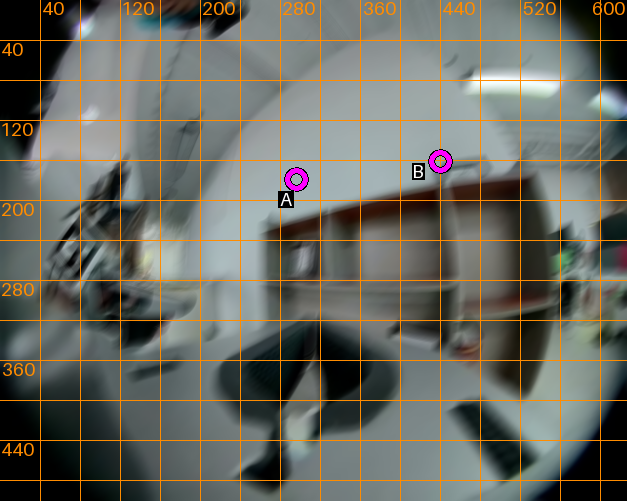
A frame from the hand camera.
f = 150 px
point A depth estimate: 709 mm
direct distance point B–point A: 611 mm
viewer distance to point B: 338 mm
